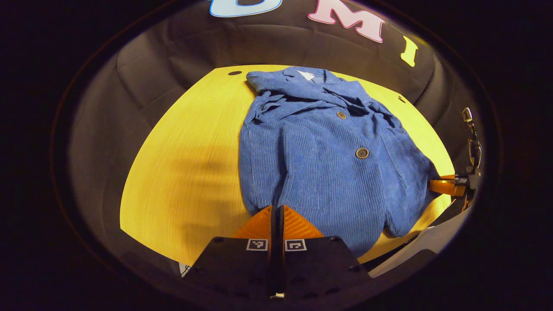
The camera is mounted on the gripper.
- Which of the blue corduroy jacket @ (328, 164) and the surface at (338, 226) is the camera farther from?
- The blue corduroy jacket @ (328, 164)
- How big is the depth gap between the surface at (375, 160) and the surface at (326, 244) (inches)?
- Approximately 3.9 inches
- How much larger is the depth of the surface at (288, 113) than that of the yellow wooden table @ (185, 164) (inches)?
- Approximately 1.9 inches
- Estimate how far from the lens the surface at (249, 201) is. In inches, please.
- Approximately 6.1 inches
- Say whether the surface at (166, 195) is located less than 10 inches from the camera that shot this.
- Yes
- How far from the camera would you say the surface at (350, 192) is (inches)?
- Approximately 6.1 inches
